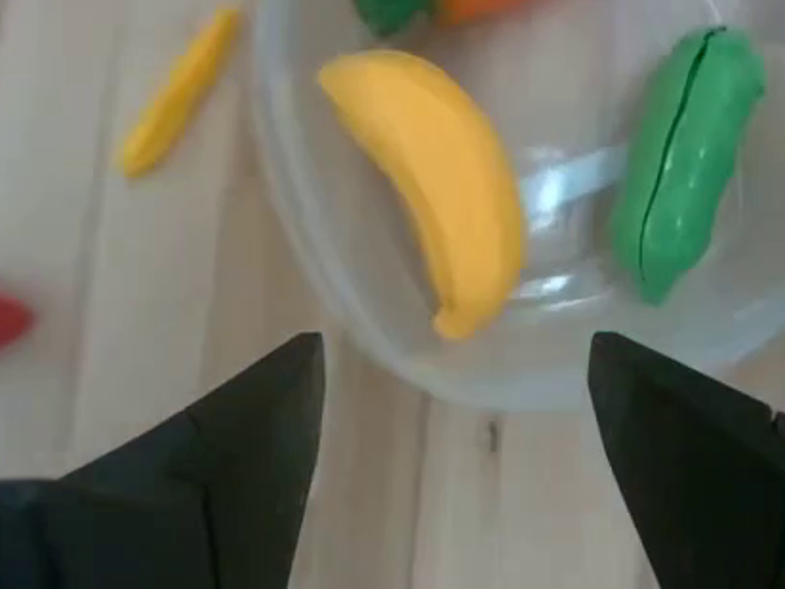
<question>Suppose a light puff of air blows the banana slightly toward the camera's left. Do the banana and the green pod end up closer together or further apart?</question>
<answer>further apart</answer>
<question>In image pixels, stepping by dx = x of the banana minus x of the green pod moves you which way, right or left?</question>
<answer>left</answer>
